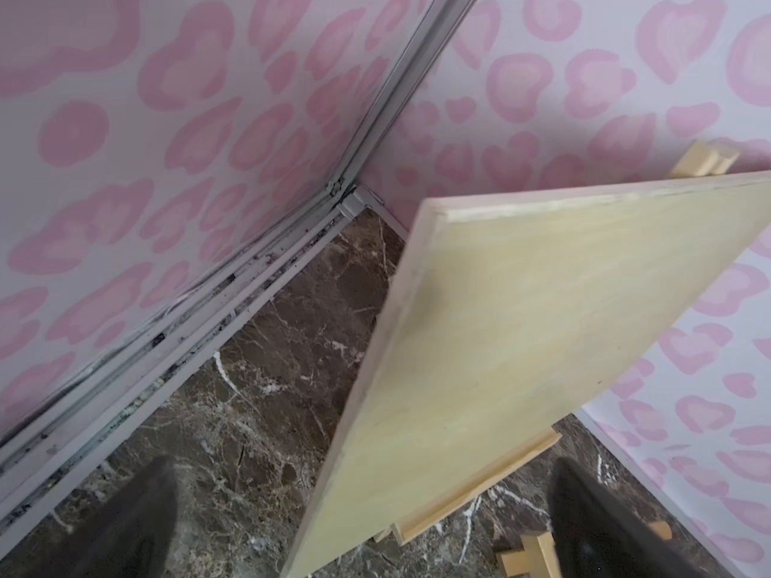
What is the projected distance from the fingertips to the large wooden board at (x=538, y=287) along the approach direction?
Approx. 0.085 m.
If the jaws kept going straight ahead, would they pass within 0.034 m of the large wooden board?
Nope.
